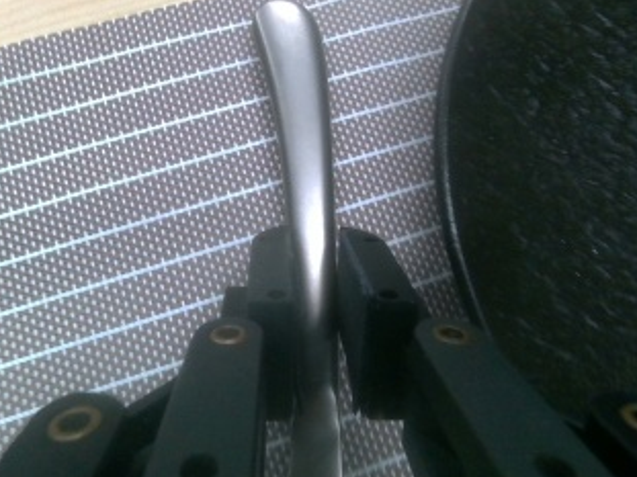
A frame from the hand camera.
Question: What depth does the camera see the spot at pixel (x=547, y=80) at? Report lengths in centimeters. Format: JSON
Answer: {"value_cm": 12.0}

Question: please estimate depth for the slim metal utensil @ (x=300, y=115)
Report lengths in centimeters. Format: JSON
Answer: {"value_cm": 10.7}

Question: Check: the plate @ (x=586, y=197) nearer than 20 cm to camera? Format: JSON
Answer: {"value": true}

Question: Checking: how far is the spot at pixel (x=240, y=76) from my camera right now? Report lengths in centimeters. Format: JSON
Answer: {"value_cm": 12.5}

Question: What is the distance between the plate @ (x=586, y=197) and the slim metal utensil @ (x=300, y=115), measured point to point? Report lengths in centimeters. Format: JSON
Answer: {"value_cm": 7.4}

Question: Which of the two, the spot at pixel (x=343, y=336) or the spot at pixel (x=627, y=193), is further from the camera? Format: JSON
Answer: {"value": "spot at pixel (x=627, y=193)"}

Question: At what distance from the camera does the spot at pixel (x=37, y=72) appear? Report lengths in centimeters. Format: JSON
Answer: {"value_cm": 11.7}

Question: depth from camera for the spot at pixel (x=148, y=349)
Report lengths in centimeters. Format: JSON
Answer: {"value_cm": 10.7}

